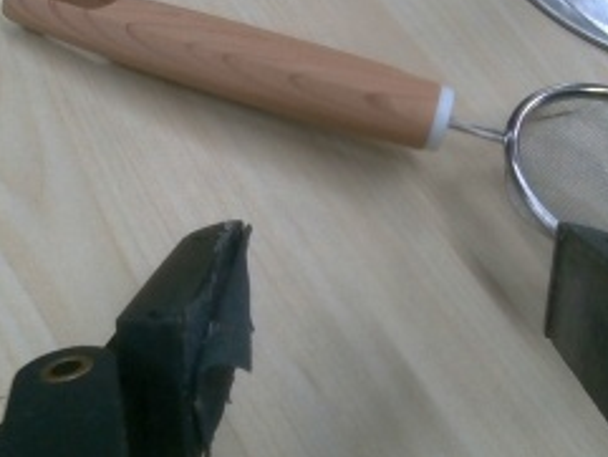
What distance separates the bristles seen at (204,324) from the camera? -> No bristles in this image
How far away does the spot at (467,200) sit from the point where this was shot? -> 16.2 cm
What distance separates the strainer seen at (420,109) from the camera? -> 13.6 cm
